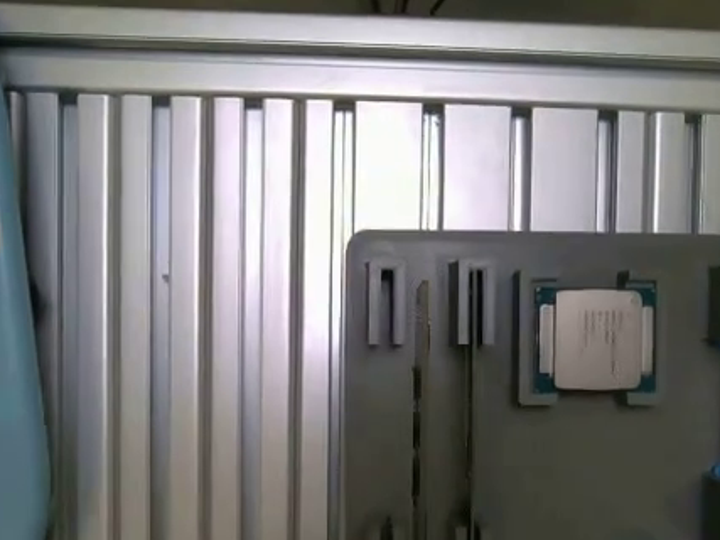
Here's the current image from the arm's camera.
1. How much jaw opening does the square silver processor chip @ (597, 350) require (mm)?
44 millimetres
2. Distance from the square silver processor chip @ (597, 350) to the grey plastic holder block @ (587, 471) (mm)?
55 millimetres
